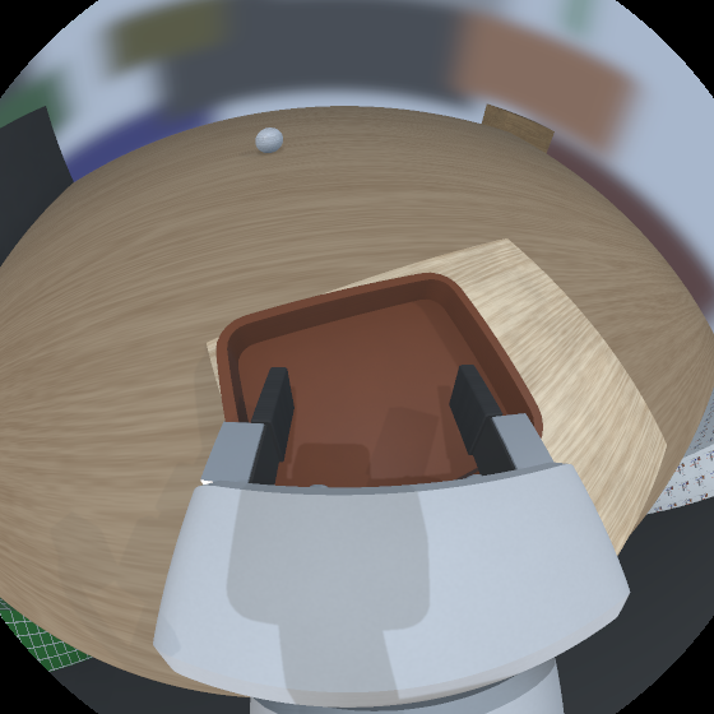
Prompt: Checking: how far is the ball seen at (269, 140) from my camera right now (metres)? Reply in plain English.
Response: The ball seen at (269, 140) is at a depth of 0.30 metres.

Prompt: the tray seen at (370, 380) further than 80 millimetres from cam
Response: Yes.

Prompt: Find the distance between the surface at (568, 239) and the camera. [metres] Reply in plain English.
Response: The surface at (568, 239) is at a depth of 0.26 metres.

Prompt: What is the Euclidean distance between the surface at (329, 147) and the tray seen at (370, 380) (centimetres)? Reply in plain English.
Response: As the crow flies, the surface at (329, 147) to the tray seen at (370, 380) is 40 centimetres.

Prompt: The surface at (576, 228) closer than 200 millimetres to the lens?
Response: No.

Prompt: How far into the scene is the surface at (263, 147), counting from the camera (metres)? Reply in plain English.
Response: Relative to the camera, the surface at (263, 147) sits at a depth of 0.30 metres.

